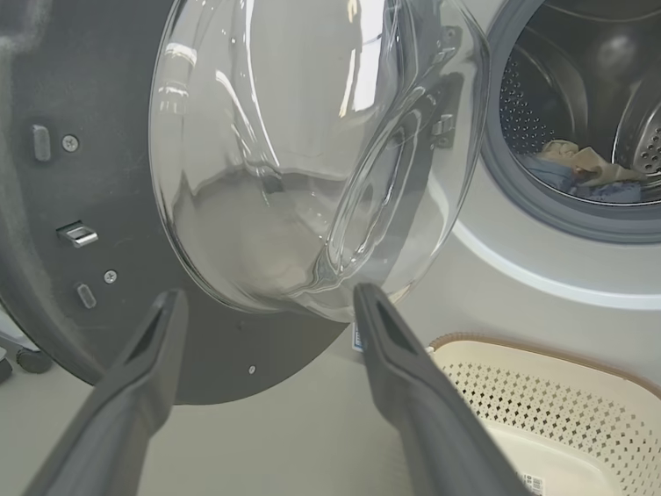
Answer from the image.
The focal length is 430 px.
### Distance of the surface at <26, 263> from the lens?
7.4 in, roughly.

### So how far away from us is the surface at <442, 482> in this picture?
Somewhere near 2.5 in.

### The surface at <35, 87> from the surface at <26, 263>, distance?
About 3.3 in apart.

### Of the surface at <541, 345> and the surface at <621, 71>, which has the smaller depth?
The surface at <541, 345> is closest.

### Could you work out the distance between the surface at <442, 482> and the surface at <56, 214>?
I'd say 7.8 in.

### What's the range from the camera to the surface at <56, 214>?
Maybe 7.4 in.

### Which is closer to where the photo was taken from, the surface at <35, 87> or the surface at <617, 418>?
The surface at <35, 87> is in front.

